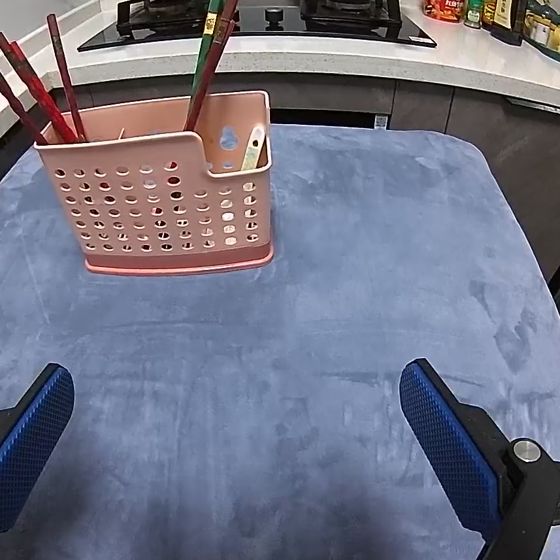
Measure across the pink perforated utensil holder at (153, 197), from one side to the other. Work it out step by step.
Real size ≈ 16.0 cm
Edges: (149, 99), (165, 275)
Size in pixels = √((165 − 149)² + (275 − 99)²) = 177 px
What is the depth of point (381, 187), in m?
0.447
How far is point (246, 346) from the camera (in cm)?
32.2
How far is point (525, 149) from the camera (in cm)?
70.1
